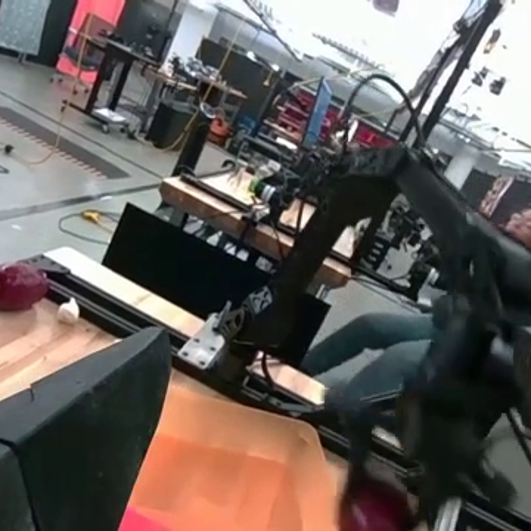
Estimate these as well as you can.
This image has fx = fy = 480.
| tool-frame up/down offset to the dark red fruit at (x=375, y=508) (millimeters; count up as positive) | -293 |
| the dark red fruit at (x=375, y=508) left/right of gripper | right |
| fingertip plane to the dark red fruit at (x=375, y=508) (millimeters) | 233 |
